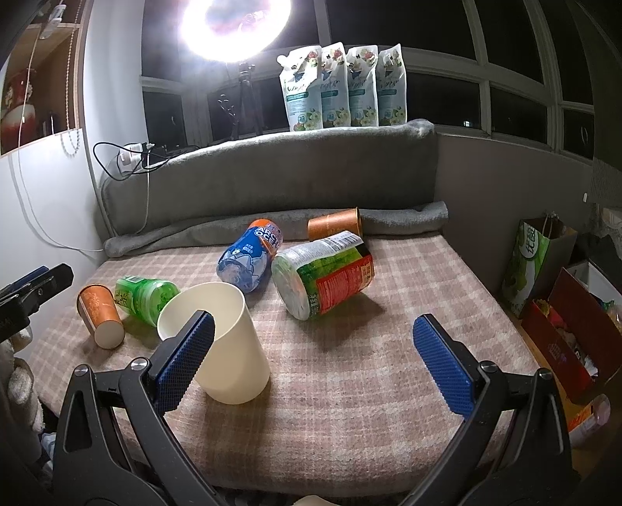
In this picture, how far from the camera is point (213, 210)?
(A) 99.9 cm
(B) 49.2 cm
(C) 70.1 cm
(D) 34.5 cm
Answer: (B)
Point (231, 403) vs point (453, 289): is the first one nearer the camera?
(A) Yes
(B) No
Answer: (A)
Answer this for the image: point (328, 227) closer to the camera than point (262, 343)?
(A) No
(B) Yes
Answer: (A)
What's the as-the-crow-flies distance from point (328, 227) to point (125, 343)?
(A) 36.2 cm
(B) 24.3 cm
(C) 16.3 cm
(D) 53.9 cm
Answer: (A)
